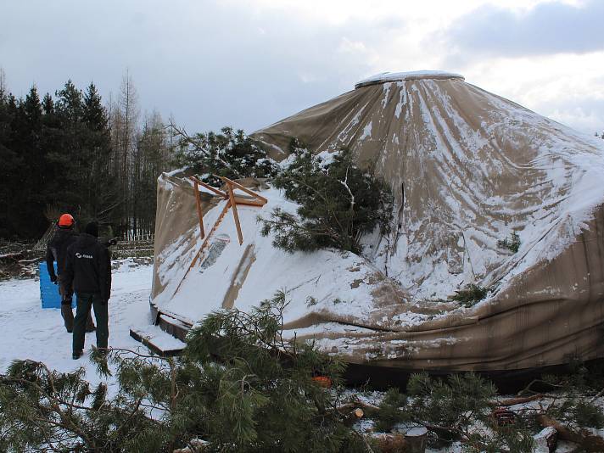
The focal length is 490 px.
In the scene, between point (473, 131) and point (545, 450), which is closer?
point (545, 450)

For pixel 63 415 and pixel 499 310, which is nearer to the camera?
pixel 63 415

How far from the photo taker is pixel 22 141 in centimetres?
2090

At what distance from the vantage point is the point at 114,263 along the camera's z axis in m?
14.5

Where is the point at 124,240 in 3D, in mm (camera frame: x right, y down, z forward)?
(-8430, 663, 23320)

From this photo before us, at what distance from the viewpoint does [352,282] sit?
4285mm

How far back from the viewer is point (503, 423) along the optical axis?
321 centimetres

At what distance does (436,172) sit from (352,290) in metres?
1.73

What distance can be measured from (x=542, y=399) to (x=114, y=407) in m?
3.06

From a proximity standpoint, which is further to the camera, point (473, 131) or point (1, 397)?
point (473, 131)

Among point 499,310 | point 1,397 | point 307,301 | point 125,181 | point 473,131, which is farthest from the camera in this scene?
point 125,181

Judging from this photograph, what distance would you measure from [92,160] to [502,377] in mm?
21458

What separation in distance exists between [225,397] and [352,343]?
6.91ft

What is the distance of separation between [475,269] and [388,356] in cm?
124

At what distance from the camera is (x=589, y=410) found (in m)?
3.05

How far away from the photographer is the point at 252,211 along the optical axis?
228 inches

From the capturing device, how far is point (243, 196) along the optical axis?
235 inches

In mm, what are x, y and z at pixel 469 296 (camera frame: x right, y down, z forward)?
(1339, 559, 3951)

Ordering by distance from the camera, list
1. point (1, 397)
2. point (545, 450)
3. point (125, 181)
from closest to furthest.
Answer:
point (1, 397) < point (545, 450) < point (125, 181)

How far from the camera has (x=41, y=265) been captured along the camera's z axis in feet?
26.3

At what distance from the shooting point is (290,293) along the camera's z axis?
4.61 meters

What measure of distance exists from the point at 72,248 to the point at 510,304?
433 cm

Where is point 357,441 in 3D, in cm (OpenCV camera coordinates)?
(29, 112, 258)
